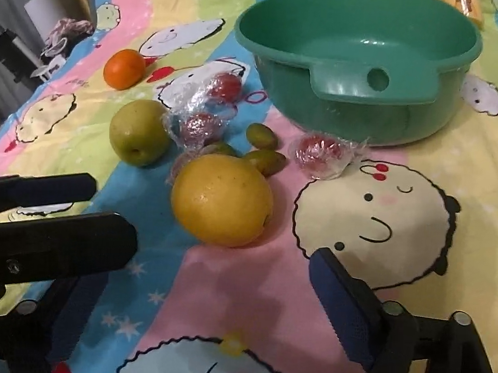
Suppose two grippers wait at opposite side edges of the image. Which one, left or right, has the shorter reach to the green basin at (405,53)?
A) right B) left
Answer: A
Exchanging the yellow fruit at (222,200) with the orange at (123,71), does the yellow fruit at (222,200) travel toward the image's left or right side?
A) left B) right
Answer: A
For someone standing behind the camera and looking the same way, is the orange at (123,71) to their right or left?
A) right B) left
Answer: B
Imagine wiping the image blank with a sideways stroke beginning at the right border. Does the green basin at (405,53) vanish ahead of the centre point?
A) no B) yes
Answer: B
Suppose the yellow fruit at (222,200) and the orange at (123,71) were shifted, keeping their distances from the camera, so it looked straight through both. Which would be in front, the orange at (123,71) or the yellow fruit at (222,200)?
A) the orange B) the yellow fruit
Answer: B
